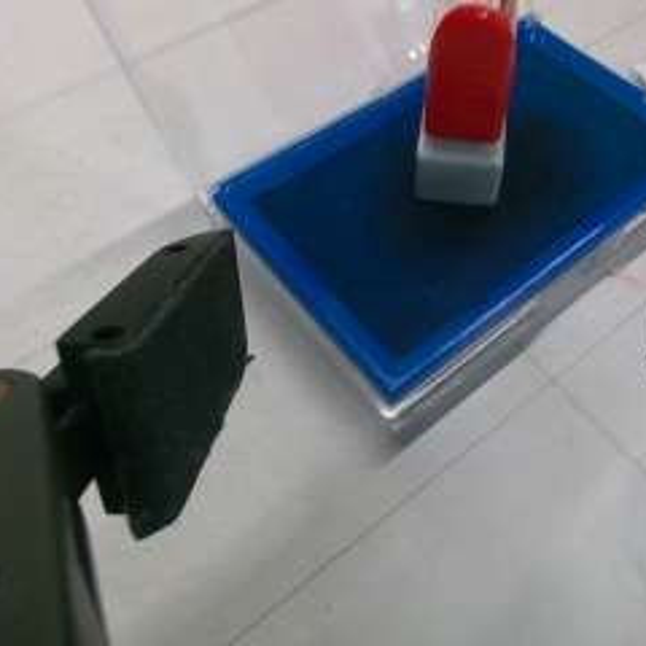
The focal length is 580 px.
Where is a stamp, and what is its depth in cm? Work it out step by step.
Location: (467, 103)
Endpoints: (427, 96), (507, 104)
Apparent size = √((507 − 427)² + (104 − 96)²) = 80 px
Actual size ≈ 1.9 cm
Distance = focal length × actual size ÷ apparent size = 580 × 1.9 ÷ 80 = 13.8 cm
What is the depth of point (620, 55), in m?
0.224
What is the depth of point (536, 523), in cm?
13.5
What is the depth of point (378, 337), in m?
0.143
